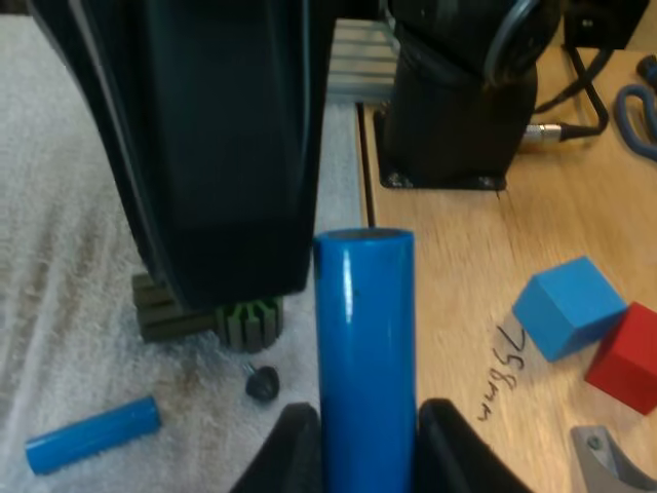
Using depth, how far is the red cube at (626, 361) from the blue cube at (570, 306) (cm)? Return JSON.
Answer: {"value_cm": 4.2}
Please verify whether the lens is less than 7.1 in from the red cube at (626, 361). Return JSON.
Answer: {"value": false}
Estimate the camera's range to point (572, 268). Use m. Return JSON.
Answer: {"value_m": 0.377}
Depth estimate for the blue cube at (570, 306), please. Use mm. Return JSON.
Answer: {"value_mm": 362}
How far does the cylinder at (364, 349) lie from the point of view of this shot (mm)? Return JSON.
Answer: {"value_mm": 91}
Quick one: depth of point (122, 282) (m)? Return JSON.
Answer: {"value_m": 0.387}
